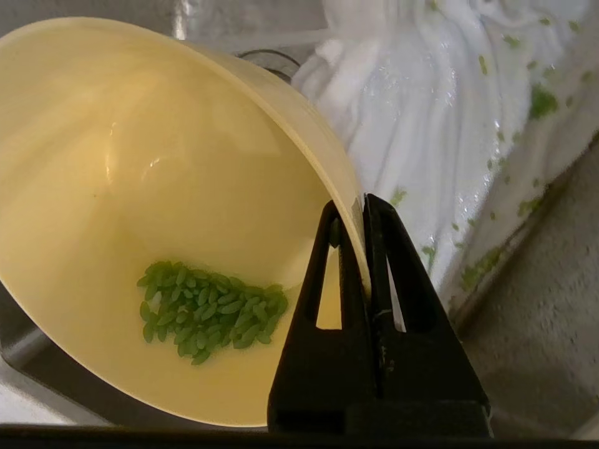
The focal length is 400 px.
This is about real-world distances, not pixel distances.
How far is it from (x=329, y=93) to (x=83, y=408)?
0.357m

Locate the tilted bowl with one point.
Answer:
[107,188]

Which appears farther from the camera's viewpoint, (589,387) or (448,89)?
(448,89)

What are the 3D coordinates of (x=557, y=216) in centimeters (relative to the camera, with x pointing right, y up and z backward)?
(20.5, 0.7, -30.8)

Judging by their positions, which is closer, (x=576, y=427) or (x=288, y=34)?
(x=576, y=427)

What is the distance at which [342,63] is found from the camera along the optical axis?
33.3cm

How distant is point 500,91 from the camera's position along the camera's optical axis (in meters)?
0.305

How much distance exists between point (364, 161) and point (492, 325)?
7.50 inches

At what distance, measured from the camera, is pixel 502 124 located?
0.314m

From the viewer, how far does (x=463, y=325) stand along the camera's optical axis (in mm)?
404

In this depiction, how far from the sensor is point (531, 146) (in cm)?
31.2

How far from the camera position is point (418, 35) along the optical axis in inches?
12.22

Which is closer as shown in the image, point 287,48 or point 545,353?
point 545,353

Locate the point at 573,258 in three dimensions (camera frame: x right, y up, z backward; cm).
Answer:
(18.6, -2.3, -26.1)

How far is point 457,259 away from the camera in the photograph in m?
0.373

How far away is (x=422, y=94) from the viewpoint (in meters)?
0.326

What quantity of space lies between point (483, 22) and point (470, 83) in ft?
0.144

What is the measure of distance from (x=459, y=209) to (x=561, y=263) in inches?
3.90
